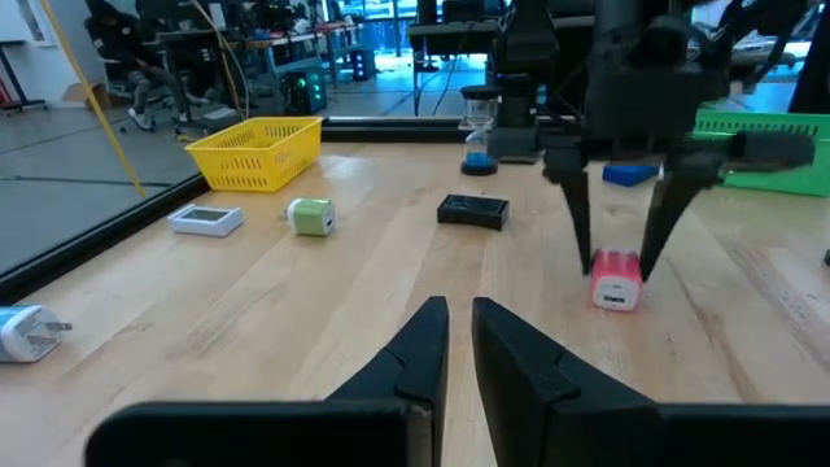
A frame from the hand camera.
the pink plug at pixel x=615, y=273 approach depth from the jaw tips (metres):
0.143
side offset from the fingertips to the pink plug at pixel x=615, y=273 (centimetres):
right by 11.3
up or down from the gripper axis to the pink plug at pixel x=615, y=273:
down
